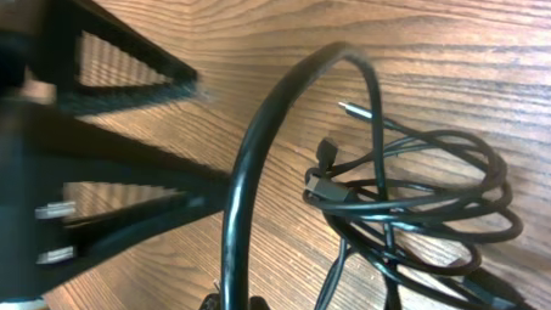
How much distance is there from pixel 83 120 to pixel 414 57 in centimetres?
23.7

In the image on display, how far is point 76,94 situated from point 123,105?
0.023 m

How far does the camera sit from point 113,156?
10.9 centimetres

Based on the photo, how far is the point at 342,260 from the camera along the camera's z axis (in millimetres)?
307

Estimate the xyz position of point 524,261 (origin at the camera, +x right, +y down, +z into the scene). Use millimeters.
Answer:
(146, 63, 240)

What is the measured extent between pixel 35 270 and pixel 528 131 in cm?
26.0

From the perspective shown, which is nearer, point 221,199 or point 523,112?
point 221,199

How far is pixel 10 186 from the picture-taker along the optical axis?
0.095 m

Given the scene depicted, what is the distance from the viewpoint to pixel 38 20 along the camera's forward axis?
16.1 cm

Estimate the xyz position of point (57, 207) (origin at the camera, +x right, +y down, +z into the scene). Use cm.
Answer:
(-6.3, 1.5, 10.9)

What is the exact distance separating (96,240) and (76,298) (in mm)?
554

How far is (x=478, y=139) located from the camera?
257mm

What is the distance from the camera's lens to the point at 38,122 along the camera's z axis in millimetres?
96

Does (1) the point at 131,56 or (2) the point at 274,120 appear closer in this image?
(2) the point at 274,120

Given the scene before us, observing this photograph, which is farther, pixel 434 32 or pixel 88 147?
pixel 434 32

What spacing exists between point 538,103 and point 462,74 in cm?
4.6

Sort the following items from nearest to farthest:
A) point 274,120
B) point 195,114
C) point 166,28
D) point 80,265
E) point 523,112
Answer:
point 274,120, point 80,265, point 523,112, point 195,114, point 166,28

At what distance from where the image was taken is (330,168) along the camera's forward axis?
1.013 ft

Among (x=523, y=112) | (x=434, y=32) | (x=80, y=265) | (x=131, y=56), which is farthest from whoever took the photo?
(x=434, y=32)

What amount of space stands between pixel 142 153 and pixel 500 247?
0.744ft

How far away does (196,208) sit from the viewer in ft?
0.458

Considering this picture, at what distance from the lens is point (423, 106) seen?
27.8 centimetres

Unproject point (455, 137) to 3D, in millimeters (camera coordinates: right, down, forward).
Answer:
(116, -11, 265)
